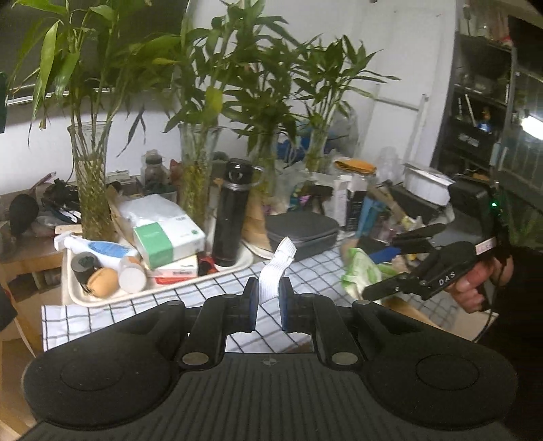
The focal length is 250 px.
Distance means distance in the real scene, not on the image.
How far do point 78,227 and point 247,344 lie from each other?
1.715 feet

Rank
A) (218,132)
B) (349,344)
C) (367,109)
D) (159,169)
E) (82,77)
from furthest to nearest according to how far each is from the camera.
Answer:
(367,109), (159,169), (218,132), (82,77), (349,344)

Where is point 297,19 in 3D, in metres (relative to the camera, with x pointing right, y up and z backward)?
(0.150, 1.095, -0.994)

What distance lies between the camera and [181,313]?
0.09 meters

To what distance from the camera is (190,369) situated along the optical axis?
0.05m

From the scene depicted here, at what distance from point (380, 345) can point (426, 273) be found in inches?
8.38

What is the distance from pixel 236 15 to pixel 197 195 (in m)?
0.43

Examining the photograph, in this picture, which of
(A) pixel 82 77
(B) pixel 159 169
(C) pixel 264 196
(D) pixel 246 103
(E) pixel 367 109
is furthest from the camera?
(E) pixel 367 109

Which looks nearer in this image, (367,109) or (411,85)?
(411,85)

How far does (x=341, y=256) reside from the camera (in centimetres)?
70.5

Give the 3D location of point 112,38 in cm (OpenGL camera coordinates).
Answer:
(-28.6, 34.3, -29.5)

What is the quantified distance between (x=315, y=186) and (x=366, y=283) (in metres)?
0.56

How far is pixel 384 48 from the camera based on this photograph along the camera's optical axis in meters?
1.13

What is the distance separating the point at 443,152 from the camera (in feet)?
3.67

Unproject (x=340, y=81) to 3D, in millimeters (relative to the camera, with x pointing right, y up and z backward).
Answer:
(241, 493, -732)

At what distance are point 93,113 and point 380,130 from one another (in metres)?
1.40

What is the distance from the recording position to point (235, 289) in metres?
0.51

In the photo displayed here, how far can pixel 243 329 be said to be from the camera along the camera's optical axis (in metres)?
0.10

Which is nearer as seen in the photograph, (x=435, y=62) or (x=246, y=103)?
(x=246, y=103)

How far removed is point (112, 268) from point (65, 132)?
747mm

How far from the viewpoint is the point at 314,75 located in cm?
74.7

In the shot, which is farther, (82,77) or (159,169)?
(159,169)

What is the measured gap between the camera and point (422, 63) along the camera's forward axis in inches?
39.34
